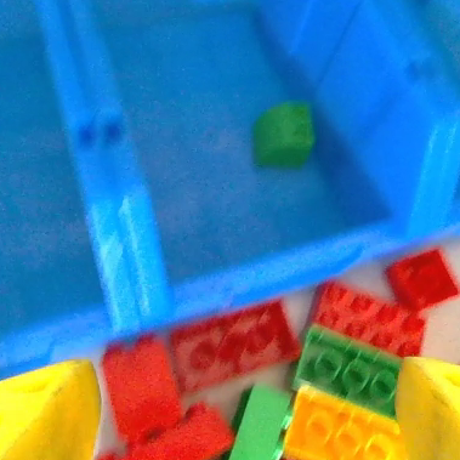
- the small green studded plastic brick at (283, 132) width (real) (inches): 1.6
